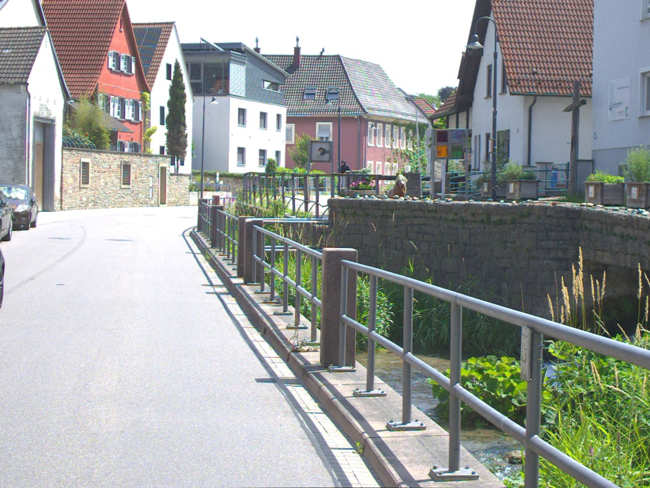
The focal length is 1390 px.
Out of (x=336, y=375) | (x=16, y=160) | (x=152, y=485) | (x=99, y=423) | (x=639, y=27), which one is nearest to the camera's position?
(x=152, y=485)

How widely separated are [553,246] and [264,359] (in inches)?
253

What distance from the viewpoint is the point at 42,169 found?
196 feet

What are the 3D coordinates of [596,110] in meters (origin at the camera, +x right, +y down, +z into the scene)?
(9.79, -4.76, 50.02)

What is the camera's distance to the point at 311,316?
16842mm

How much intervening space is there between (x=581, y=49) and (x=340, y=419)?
41.9 m

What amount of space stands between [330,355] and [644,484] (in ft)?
26.5

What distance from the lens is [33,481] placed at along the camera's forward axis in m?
7.84

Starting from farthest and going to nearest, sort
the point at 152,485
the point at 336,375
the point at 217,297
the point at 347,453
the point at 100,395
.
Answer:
1. the point at 217,297
2. the point at 336,375
3. the point at 100,395
4. the point at 347,453
5. the point at 152,485

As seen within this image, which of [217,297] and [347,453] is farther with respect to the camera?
[217,297]

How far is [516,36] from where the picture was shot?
51118 mm

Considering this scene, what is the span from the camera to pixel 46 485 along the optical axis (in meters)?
7.80

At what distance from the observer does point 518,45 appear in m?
50.5

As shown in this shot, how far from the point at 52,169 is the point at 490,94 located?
20.1 meters

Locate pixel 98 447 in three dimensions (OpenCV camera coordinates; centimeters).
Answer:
(-146, 130, 901)

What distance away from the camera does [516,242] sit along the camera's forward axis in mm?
20206

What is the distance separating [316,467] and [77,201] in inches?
2280

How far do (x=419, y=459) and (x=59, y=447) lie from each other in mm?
2366

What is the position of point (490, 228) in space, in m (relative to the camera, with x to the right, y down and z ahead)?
(2.46, -0.23, 20.63)

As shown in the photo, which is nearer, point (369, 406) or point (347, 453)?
point (347, 453)

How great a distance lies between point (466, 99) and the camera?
209ft

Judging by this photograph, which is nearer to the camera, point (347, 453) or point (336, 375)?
point (347, 453)

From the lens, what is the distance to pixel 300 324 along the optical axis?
56.5 ft
